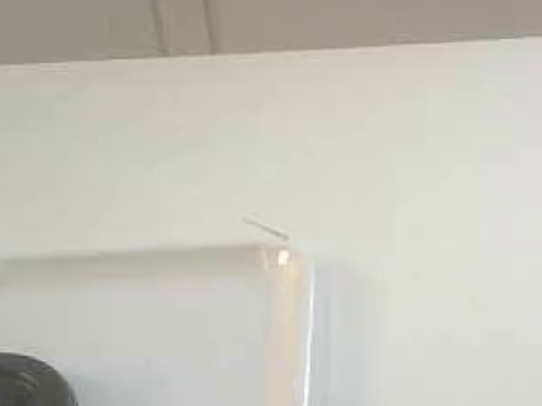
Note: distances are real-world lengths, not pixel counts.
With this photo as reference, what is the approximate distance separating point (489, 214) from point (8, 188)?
0.285 m

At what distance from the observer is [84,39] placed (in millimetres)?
891

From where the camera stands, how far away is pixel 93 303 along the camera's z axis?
0.449m

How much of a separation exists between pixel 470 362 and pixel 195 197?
0.210 metres

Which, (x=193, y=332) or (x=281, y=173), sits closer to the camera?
(x=193, y=332)

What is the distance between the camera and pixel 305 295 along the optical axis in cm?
42.5

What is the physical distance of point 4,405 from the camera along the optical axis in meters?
0.376

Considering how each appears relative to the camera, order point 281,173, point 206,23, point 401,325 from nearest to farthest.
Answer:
point 401,325, point 281,173, point 206,23

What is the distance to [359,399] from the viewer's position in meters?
0.363

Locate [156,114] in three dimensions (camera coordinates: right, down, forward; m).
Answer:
(-0.076, -0.059, 0.632)

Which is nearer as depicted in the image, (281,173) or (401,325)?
(401,325)

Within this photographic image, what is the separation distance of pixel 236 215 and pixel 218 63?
0.741 feet

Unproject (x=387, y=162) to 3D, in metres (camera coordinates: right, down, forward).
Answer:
(0.068, -0.024, 0.533)

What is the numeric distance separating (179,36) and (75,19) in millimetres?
95

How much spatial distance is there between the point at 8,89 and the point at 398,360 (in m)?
0.436

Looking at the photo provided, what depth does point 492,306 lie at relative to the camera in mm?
402

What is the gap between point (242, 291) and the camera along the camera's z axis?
1.439ft

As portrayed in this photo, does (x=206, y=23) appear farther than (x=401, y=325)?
Yes

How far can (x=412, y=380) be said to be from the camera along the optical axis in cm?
36.7

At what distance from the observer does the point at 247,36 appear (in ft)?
2.849

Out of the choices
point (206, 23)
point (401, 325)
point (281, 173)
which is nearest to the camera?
point (401, 325)

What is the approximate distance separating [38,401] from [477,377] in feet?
0.580

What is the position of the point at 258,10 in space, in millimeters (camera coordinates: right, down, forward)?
(-10, -176, 856)
